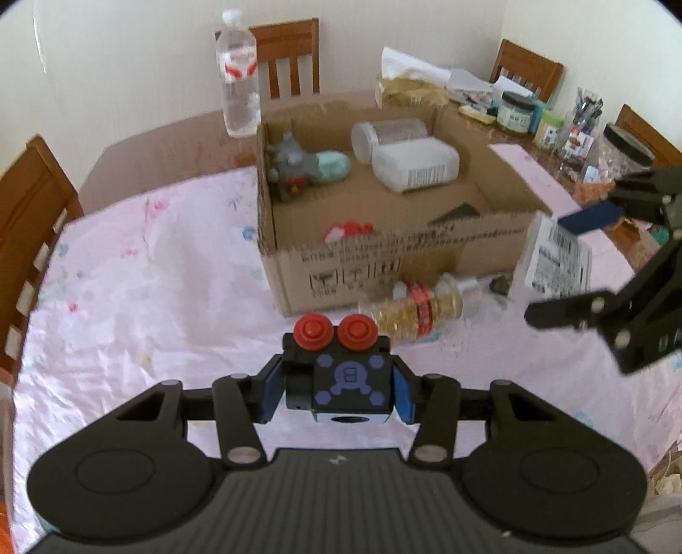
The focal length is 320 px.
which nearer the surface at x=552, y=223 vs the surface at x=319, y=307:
the surface at x=552, y=223
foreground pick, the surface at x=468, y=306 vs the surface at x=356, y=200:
the surface at x=468, y=306
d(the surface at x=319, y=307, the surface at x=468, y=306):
11.7 cm
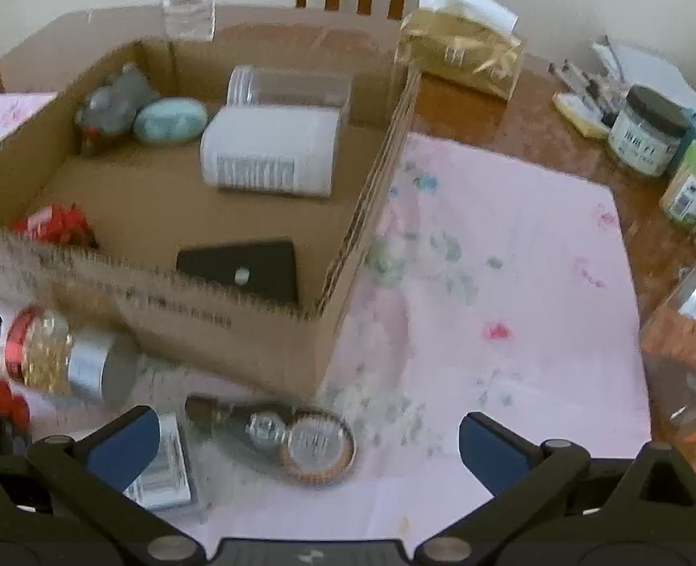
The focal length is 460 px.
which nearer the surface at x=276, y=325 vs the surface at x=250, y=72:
the surface at x=276, y=325
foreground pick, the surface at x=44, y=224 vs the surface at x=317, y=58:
the surface at x=44, y=224
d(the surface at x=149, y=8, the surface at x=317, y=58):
43.8 cm
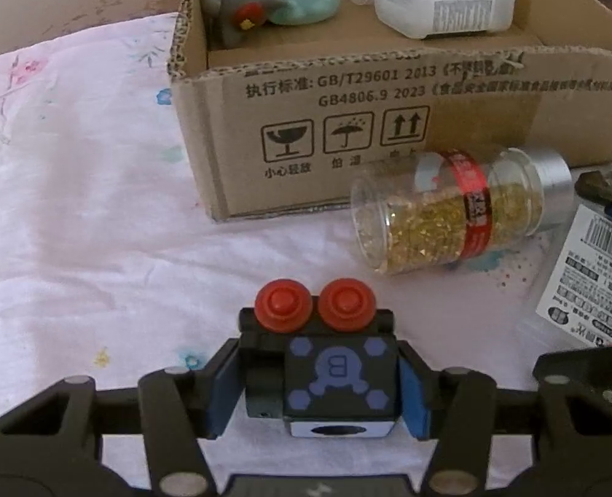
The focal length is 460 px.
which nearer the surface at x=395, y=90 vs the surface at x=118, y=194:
the surface at x=395, y=90
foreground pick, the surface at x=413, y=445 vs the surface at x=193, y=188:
the surface at x=413, y=445
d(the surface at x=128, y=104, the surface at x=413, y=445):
24.3 cm
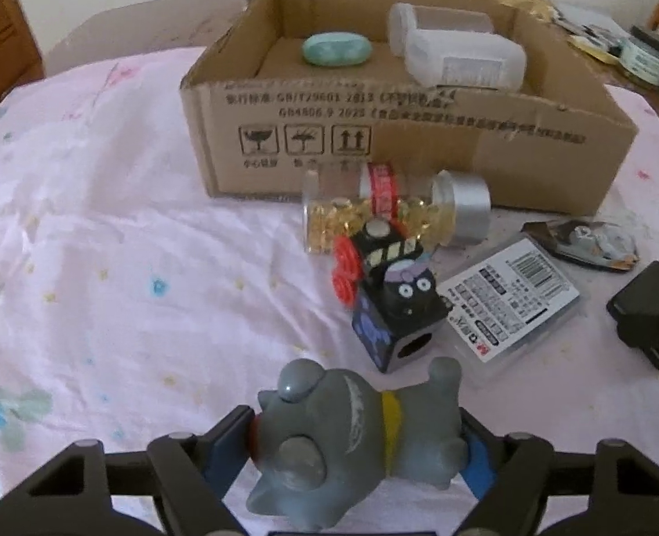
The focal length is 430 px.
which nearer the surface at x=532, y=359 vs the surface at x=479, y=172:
the surface at x=532, y=359
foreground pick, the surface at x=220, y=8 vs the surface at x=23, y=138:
the surface at x=23, y=138
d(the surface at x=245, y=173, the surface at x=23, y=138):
25.5 cm
